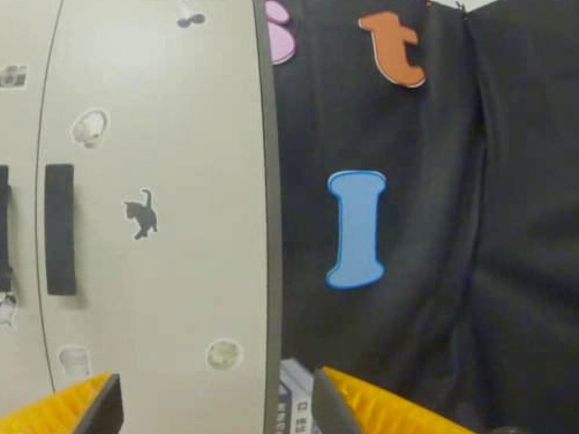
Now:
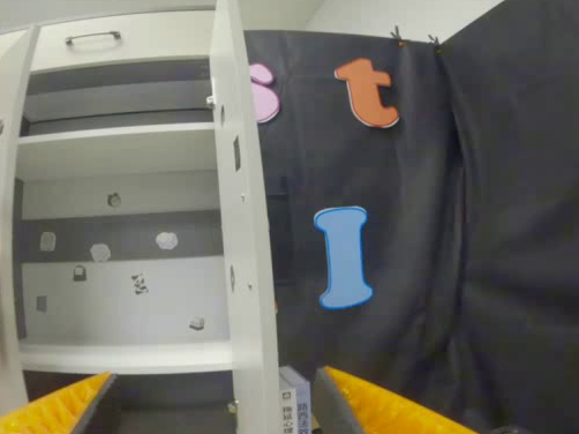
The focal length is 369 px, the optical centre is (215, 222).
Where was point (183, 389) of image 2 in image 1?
hidden
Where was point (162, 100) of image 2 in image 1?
hidden
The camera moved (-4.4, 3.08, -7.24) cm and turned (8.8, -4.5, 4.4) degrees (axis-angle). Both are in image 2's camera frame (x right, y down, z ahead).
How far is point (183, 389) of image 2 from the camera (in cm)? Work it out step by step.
In image 1: hidden, so can't triangulate
Estimated depth ≈ 84.9 cm
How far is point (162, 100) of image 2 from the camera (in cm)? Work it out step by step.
In image 1: hidden, so can't triangulate
Estimated depth ≈ 85.7 cm
